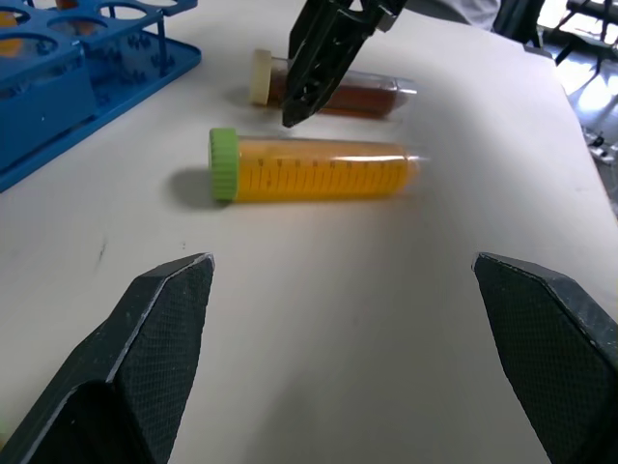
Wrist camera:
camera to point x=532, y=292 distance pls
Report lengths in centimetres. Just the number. 7.5
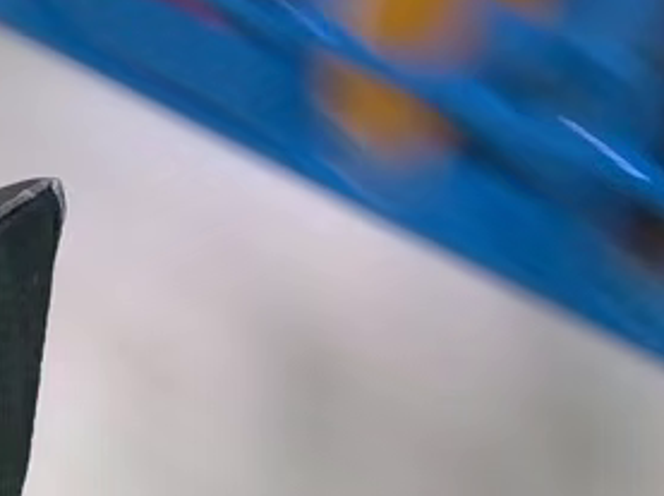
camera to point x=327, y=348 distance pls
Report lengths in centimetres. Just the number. 20.3
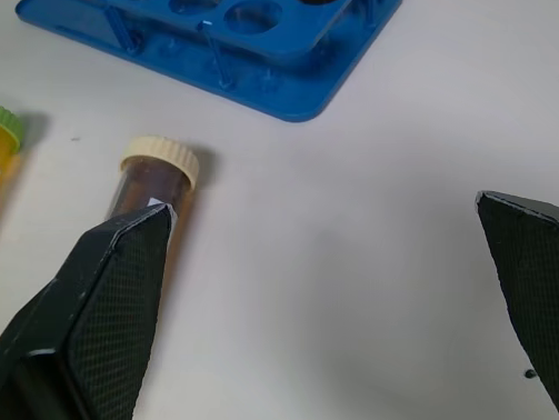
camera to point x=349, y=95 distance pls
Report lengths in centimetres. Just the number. 23.8
